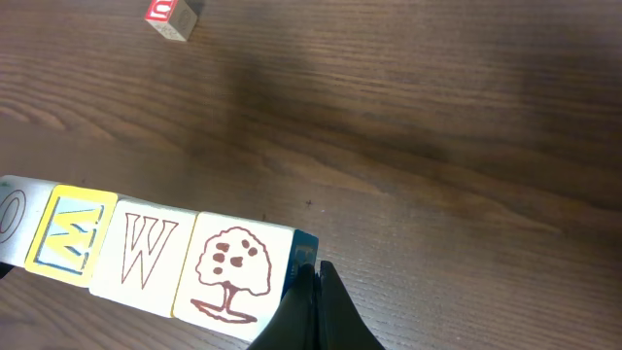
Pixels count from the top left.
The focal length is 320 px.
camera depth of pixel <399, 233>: 21.8 cm
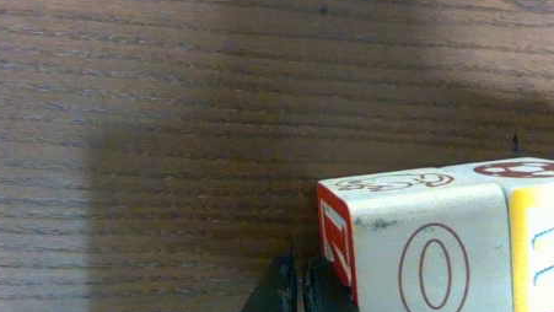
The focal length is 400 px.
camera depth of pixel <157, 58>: 9.1 cm
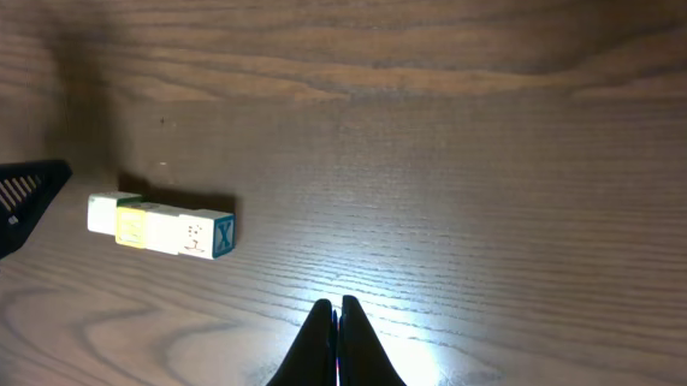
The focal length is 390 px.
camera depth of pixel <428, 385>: 27.6 cm
